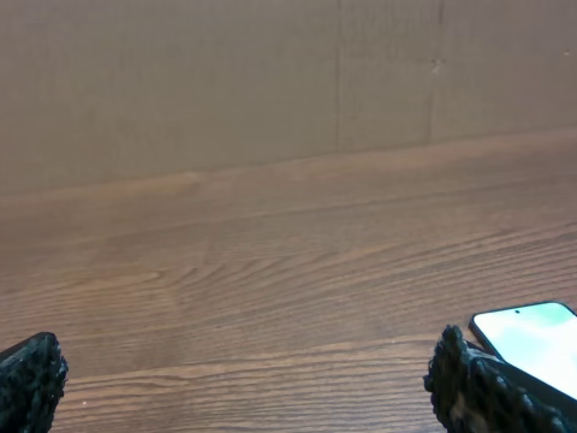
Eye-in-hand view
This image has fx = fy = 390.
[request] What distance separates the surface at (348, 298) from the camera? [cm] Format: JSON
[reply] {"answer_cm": 34.8}
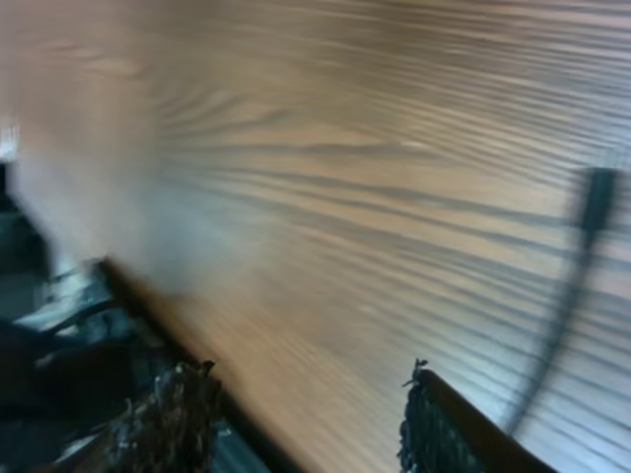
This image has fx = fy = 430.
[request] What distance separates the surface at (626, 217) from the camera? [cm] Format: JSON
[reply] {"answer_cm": 13.8}
